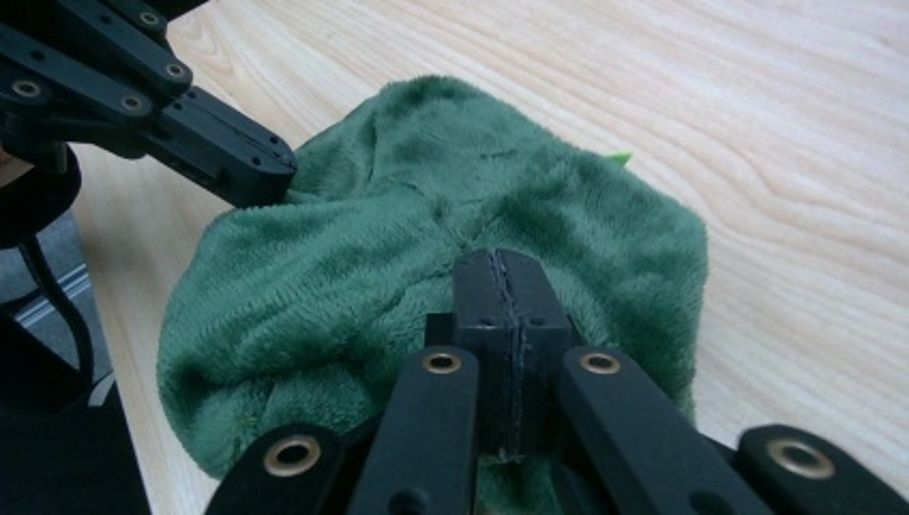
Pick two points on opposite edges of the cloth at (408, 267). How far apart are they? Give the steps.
Real span ≈ 13.7 cm
Opposite edges: (173, 296), (705, 231)
Apparent span = √((705 − 173)² + (296 − 231)²) = 536 px
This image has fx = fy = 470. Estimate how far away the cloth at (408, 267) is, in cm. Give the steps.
Distance = focal length × real span ÷ apparent span = 470 × 13.7 ÷ 536 = 12.0 cm
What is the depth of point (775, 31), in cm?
23.4
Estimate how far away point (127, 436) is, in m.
0.20
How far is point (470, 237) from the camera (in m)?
0.12
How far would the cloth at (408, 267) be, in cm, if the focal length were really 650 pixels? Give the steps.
Distance = focal length × real span ÷ apparent span = 650 × 13.7 ÷ 536 = 16.6 cm
